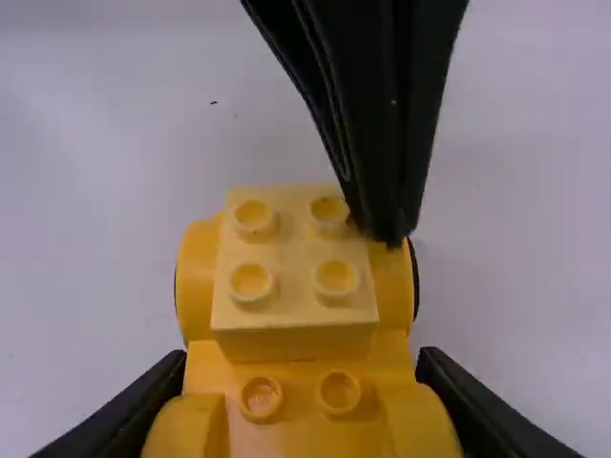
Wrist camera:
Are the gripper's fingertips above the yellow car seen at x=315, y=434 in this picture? yes
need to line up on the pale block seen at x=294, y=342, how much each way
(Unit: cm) left 0.3 and up 2.2
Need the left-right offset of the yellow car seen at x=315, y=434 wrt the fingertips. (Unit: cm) right 0.1
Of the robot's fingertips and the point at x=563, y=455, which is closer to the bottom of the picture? the point at x=563, y=455
